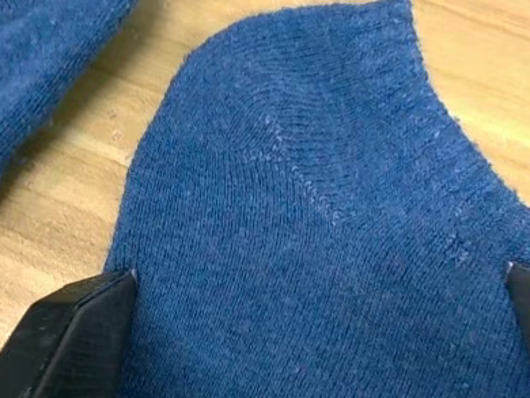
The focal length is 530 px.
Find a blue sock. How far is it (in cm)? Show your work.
Pixel: (329, 394)
Opposite edges: (108, 261), (510, 303)
Size in the image = √((510 - 108)² + (303 - 261)²) = 404 px
True size ≈ 7.6 cm
Distance from the camera = focal length × true size / size in the image = 530 × 7.6 / 404 = 10.0 cm
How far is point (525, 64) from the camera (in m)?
0.134
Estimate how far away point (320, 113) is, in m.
0.117
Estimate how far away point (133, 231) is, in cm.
10.3
